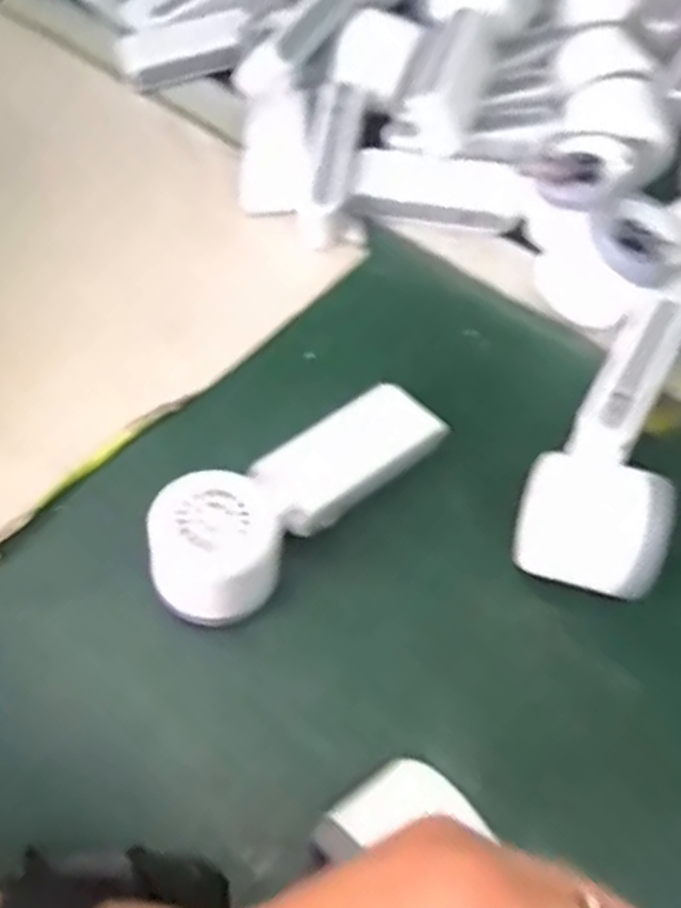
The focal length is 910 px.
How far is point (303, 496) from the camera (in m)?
0.428
